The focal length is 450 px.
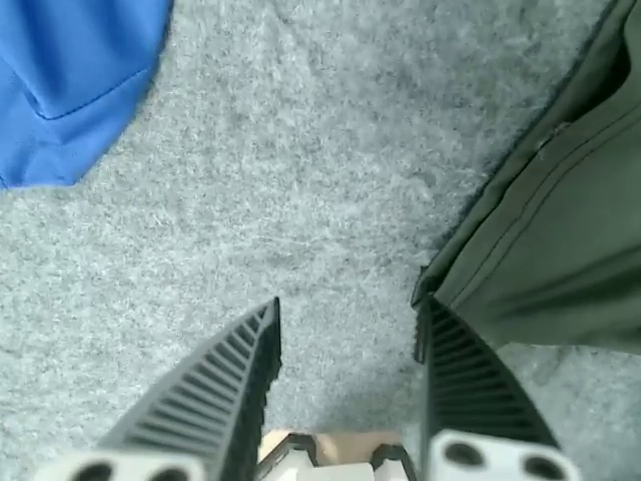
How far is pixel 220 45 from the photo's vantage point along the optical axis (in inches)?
6.37

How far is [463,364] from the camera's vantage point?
98 millimetres

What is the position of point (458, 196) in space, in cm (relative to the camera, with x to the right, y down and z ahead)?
(6.1, -1.8, 19.1)

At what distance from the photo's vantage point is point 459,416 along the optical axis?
8.4 cm

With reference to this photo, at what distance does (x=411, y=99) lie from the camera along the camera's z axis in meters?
0.173

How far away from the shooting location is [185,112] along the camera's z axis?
17.1cm

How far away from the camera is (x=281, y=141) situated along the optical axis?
0.582ft

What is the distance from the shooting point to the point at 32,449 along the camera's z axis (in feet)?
0.736

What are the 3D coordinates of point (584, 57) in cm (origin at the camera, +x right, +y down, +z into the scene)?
(9.9, -6.6, 16.6)

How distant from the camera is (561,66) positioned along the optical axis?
16.8 cm

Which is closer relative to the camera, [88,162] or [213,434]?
[213,434]

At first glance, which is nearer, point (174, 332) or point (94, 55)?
point (94, 55)

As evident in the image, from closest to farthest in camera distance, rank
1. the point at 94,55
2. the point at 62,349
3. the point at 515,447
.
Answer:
the point at 515,447 < the point at 94,55 < the point at 62,349

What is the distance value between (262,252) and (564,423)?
0.213 m

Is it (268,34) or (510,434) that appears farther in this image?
(268,34)

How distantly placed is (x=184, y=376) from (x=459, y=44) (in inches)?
5.65

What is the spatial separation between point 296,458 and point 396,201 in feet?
0.442

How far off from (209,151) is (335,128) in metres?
0.049

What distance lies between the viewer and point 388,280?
0.669 ft

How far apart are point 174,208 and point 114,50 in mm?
61

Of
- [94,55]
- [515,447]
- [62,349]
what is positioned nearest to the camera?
[515,447]

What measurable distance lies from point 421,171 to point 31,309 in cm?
17.2

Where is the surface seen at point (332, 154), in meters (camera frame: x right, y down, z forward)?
(0.008, -0.033, 0.181)
